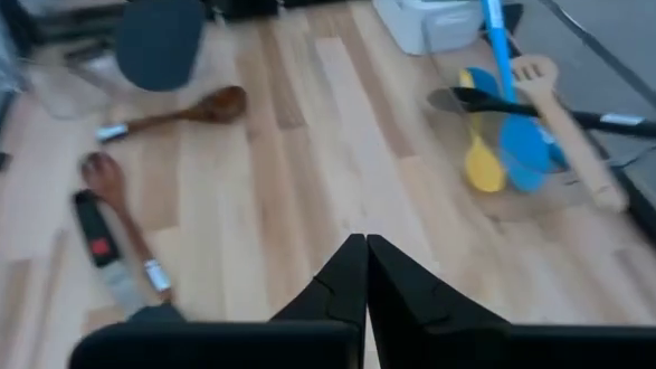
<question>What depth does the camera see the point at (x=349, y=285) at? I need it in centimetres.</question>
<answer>7.0 centimetres</answer>
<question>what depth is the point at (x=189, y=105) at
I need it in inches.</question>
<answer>20.3 inches</answer>
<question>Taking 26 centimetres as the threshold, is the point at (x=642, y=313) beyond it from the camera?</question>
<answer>yes</answer>
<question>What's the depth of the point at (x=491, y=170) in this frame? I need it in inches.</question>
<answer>16.6 inches</answer>
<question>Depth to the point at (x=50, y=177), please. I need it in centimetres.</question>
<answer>45.0 centimetres</answer>
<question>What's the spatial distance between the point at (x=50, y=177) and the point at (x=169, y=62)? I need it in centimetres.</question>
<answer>20.4 centimetres</answer>
